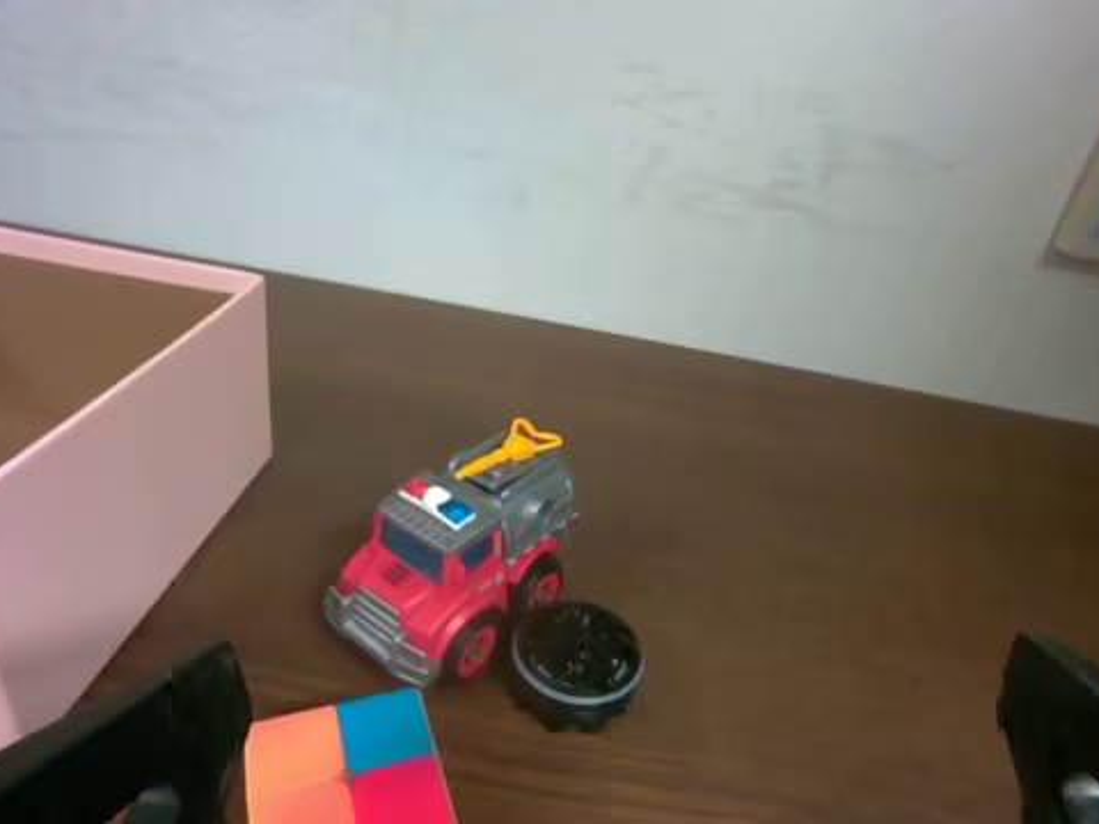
Please tell me how long the red toy truck is. (Unit: millimeters) Digits only.
=> 106
